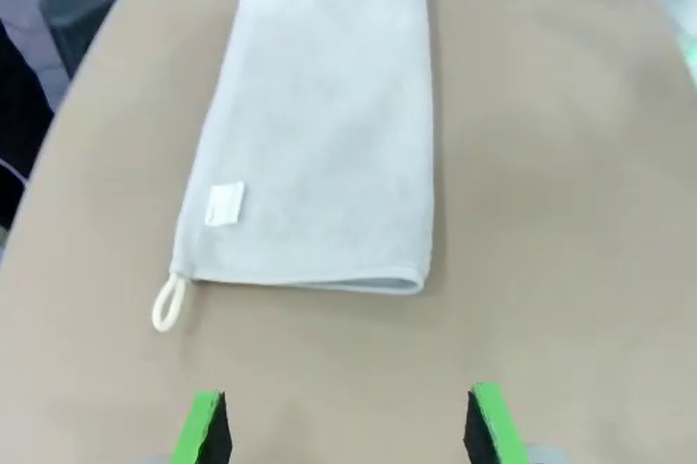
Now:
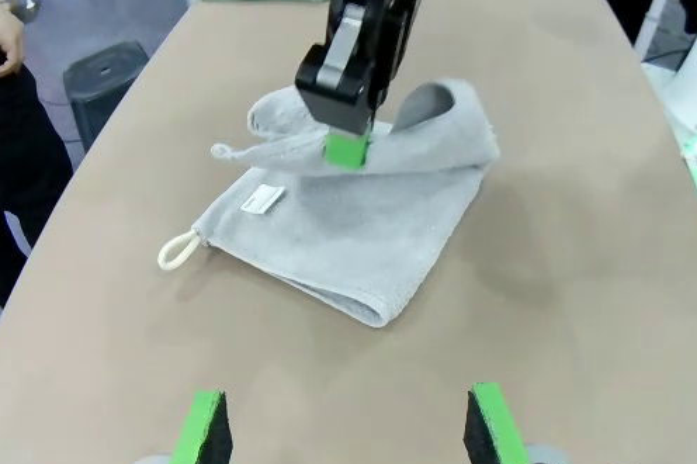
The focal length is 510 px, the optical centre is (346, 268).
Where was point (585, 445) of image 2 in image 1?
[593, 369]
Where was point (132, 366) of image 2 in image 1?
[134, 309]
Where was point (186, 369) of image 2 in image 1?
[188, 308]
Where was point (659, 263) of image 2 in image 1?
[667, 181]
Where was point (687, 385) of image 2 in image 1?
[695, 309]
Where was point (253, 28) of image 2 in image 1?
out of view
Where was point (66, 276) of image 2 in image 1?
[58, 221]
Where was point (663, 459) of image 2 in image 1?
[671, 384]
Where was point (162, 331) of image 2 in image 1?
[161, 270]
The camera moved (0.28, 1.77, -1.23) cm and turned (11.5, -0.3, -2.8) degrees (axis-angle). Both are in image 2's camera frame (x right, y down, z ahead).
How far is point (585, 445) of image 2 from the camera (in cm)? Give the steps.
Same point in image 1: (593, 369)
Lens distortion: too large to triangulate
Estimated depth ≈ 29.3 cm
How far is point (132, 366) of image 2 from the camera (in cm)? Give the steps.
Same point in image 1: (134, 309)
Lens distortion: too large to triangulate
Estimated depth ≈ 32.4 cm
